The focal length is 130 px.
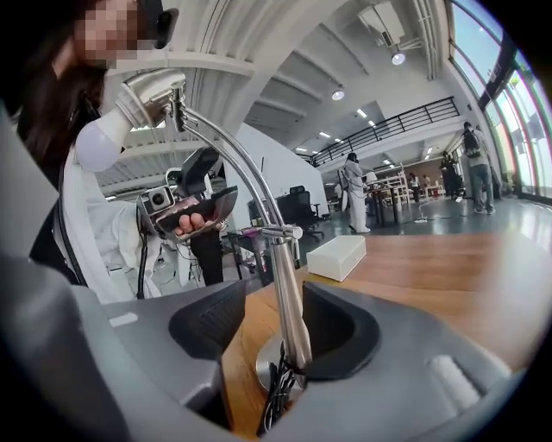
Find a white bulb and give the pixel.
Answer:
(94, 145)

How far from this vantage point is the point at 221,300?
0.074 m

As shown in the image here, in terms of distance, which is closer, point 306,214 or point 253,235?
point 253,235

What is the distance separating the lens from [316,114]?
5.831 metres

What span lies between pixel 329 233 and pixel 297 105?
6.876 meters

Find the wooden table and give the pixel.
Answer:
(414,268)

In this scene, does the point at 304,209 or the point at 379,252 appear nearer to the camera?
the point at 379,252

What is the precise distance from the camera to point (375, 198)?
96.78 inches

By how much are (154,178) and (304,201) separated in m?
4.687

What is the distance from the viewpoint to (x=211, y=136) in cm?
252.1

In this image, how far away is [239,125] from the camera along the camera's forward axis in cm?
205.7

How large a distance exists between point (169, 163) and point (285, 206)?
3511 mm

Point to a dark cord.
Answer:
(274, 393)

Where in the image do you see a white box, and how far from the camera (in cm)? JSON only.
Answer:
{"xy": [335, 255], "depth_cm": 40.0}

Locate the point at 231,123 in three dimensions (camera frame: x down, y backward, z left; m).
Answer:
(-1.698, -1.941, 0.723)

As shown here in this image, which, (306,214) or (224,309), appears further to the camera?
(306,214)

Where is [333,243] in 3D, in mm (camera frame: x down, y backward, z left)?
(109, -535, -266)

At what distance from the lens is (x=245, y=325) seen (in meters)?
0.280

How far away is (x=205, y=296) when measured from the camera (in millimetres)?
72

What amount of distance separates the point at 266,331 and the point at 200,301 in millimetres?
277

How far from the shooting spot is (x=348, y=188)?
2.242 meters
